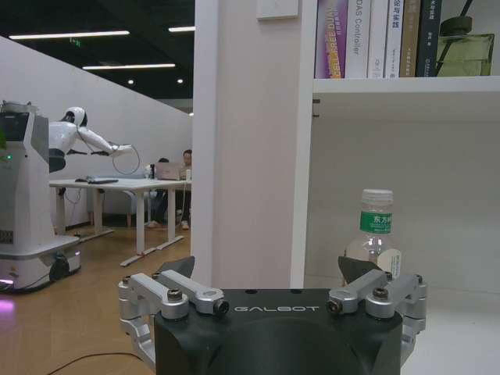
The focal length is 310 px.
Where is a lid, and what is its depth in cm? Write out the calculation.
Pixel: (376, 197)
Edges: (362, 197), (392, 197)
Size in pixels = 392 - 362 = 30 px
Actual size ≈ 3.9 cm
Distance from the camera = focal length · actual size / size in pixels = 310 · 3.9 / 30 = 40.3 cm
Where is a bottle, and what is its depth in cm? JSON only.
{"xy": [373, 246], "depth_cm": 40.9}
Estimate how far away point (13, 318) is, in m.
1.840
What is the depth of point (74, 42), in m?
6.408
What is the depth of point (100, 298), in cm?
212.1
